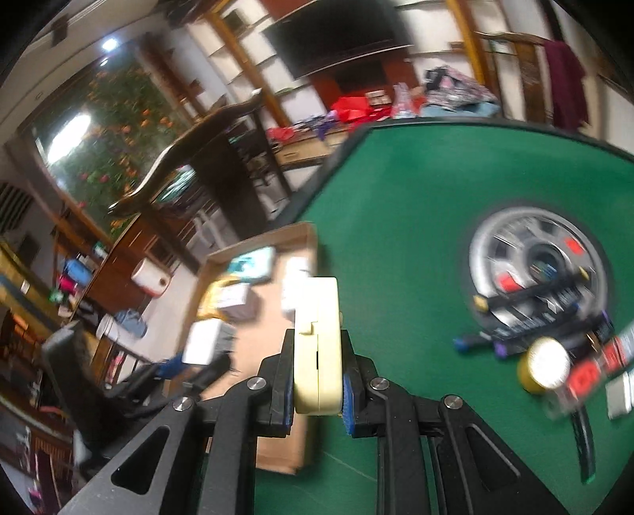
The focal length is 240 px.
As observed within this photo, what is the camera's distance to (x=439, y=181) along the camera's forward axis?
0.342 m

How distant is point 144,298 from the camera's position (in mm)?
2296

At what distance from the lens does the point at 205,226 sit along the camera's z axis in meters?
2.219

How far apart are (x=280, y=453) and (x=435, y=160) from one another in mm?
507

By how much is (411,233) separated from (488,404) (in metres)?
0.230

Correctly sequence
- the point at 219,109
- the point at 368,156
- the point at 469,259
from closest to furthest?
the point at 469,259 < the point at 219,109 < the point at 368,156

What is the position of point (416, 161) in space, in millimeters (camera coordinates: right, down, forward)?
(198, -215, 402)

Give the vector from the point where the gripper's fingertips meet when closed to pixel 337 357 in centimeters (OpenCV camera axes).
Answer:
(0.9, -0.3, -3.6)

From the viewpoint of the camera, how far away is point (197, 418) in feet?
0.202

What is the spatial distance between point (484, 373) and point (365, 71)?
2.419 meters

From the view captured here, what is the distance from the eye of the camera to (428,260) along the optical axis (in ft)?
0.881

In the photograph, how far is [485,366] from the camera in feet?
0.556

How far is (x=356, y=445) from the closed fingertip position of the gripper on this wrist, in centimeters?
13.6

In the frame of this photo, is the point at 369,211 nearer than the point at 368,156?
Yes

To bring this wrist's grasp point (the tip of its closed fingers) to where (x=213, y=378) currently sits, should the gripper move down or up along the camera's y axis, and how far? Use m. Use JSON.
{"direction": "down", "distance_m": 0.047}

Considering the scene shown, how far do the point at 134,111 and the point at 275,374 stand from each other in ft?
11.084

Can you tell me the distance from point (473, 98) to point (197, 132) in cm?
175.9

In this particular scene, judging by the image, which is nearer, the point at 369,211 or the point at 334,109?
the point at 369,211

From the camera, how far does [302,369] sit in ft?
0.293

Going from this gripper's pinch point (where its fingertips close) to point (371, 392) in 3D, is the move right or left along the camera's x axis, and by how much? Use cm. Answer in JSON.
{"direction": "right", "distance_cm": 1.9}

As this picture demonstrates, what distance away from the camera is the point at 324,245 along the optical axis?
0.367m

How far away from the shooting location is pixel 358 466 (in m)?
0.165

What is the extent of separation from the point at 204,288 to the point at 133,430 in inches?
11.40

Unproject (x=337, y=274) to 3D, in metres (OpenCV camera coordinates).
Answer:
(0.032, 0.001, 0.320)

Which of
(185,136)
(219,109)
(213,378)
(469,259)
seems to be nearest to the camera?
(213,378)

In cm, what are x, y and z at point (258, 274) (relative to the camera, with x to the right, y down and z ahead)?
(-7.8, 0.1, 34.4)

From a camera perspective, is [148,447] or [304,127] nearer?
[148,447]
